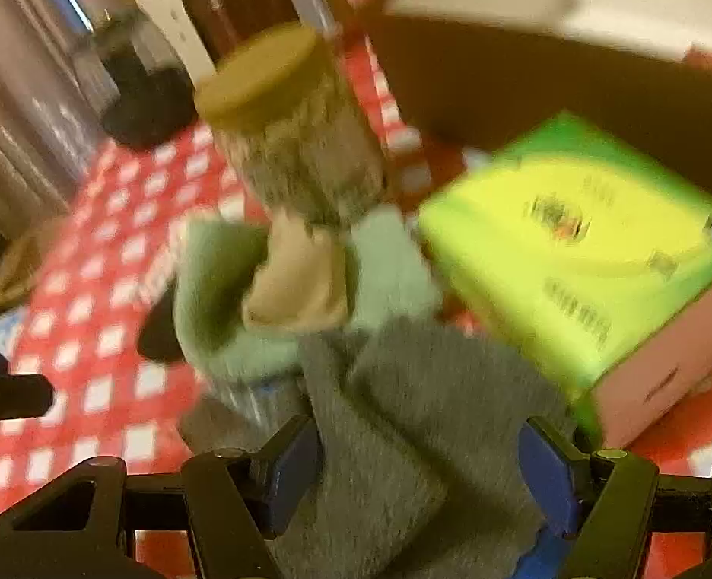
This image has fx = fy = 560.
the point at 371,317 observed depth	31.9 centimeters
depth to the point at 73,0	138.5 centimeters
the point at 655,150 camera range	25.7 centimeters
